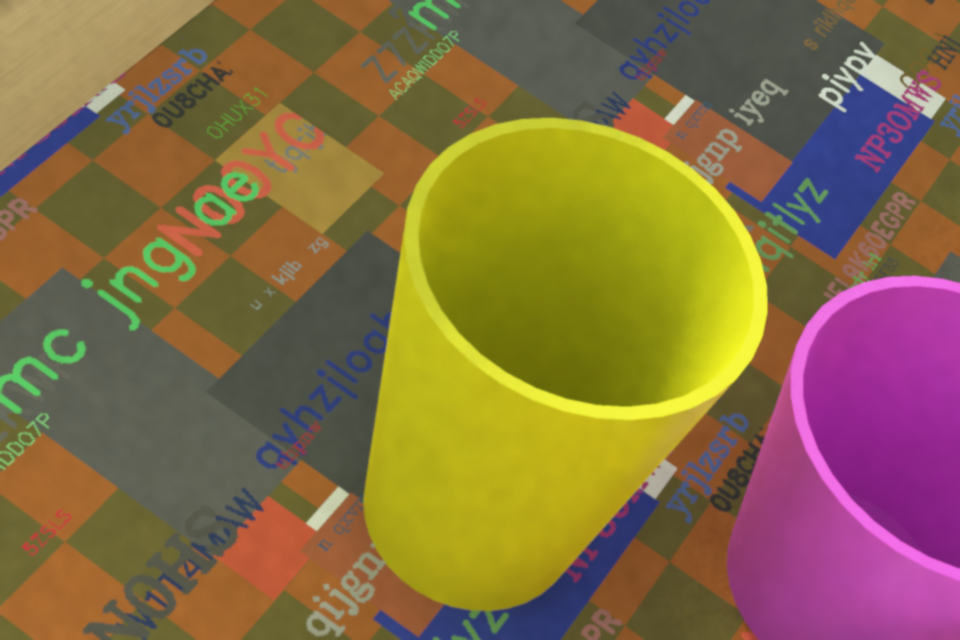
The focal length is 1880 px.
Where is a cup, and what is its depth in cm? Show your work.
Position in the image: (565, 313)
Edges: (402, 245), (654, 470)
Size in the image = sqrt((654 - 402)^2 + (470 - 245)^2) = 338 px
True size ≈ 7.6 cm
Depth = focal length * true size / size in the image = 1880 * 7.6 / 338 = 42.3 cm
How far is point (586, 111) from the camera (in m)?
0.583
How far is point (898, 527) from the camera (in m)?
0.513
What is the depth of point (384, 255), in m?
0.531
